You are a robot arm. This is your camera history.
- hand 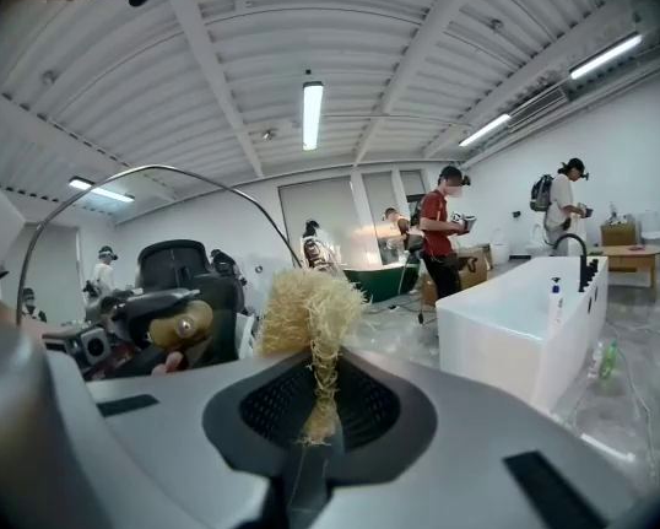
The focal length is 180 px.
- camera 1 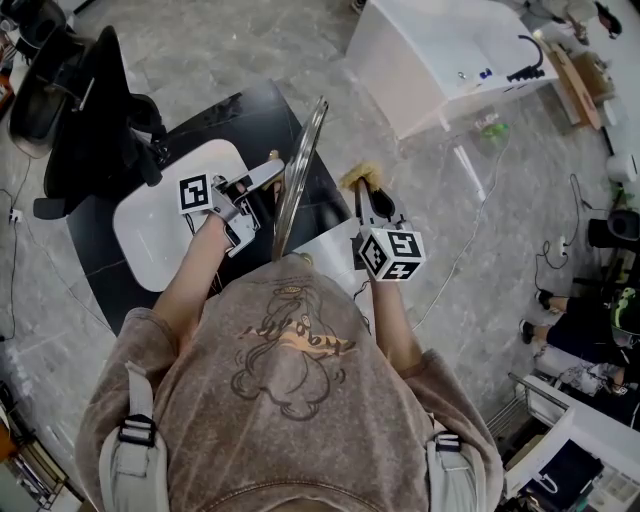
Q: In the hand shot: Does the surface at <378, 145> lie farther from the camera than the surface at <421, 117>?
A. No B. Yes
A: B. Yes
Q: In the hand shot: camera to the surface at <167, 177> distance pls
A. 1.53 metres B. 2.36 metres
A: B. 2.36 metres
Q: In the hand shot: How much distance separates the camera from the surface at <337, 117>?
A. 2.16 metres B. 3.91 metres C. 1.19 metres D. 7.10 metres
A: A. 2.16 metres
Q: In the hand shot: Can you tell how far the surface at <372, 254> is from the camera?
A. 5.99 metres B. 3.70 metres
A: B. 3.70 metres
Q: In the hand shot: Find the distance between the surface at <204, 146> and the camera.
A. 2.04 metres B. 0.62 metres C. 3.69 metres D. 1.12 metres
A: A. 2.04 metres
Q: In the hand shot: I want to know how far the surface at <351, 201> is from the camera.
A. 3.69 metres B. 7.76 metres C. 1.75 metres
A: A. 3.69 metres
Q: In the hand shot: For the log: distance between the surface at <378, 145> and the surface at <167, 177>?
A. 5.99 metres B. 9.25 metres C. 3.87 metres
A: C. 3.87 metres
